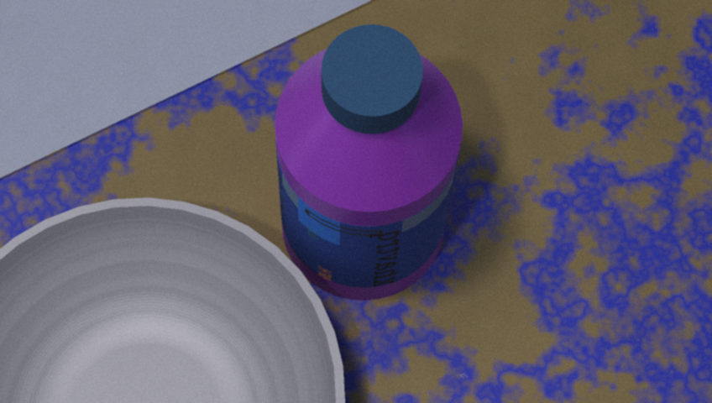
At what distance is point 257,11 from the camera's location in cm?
157.1

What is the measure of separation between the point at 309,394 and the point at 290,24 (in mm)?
1028

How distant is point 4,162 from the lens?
1.51 metres

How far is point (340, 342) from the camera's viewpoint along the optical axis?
596 mm

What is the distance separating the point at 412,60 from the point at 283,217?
0.354 feet

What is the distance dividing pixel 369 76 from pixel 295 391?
5.25 inches

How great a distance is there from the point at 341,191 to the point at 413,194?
2.3 cm

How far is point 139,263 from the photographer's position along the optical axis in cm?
58.8

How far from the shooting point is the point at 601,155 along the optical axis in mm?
624

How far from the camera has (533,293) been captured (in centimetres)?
60.4

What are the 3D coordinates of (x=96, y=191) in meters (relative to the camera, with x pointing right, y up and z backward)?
(-0.096, 0.004, -0.615)

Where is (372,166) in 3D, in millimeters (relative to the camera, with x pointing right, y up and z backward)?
(5, 11, -507)

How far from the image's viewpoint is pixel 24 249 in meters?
0.57

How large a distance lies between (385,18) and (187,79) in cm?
91.8

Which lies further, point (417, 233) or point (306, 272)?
point (306, 272)

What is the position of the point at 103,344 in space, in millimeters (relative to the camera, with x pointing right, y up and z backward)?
(-89, -51, -590)

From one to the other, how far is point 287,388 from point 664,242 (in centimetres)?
15.0

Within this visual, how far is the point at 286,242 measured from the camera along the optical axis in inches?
23.56

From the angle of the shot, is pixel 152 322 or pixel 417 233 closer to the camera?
pixel 417 233

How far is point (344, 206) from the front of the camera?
51.7cm
